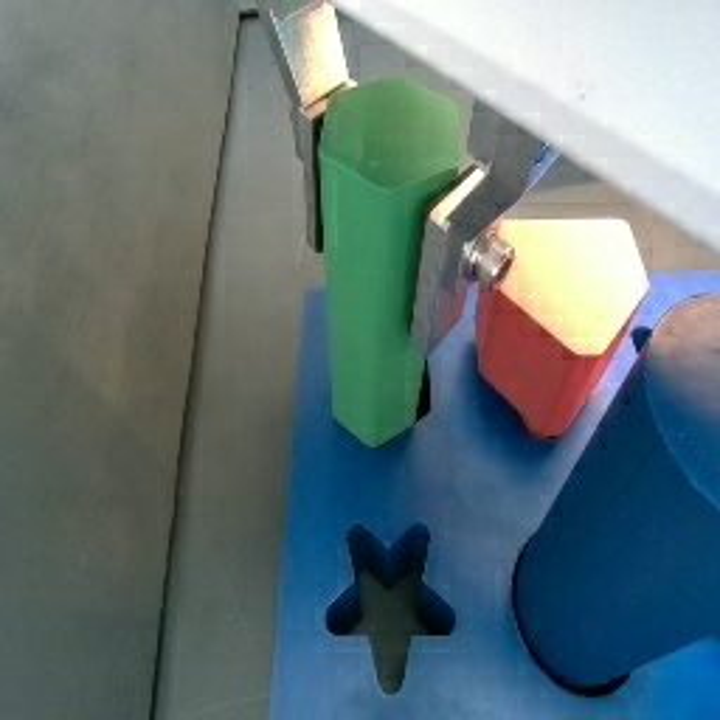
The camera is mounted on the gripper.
Is it the case that the surface at column 552, row 381 lies farther from the camera than the surface at column 310, row 445? Return a boolean.
False
Which is the more distant of the surface at column 606, row 307 and the surface at column 662, row 232?
The surface at column 662, row 232
Say the depth of the surface at column 428, row 156. (Unit: inches)
4.8 inches
Using depth, how far is the surface at column 614, row 471 from the surface at column 662, row 232? (Unit: inches)
10.9 inches
what depth is the surface at column 352, row 690 at
(Unit: inches)
5.9 inches
